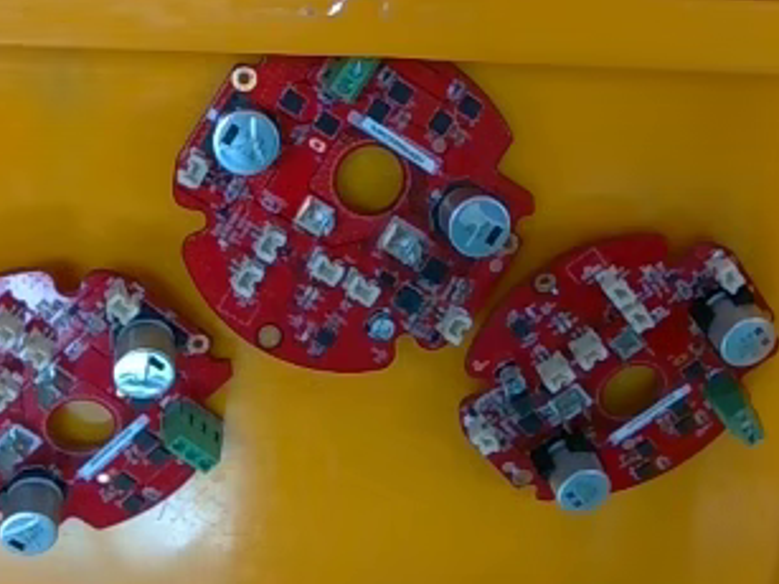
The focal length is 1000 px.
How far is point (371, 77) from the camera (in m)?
0.258
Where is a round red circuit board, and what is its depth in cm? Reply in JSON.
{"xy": [546, 407], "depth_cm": 28.6}
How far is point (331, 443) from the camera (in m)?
0.298
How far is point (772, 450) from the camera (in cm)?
31.0
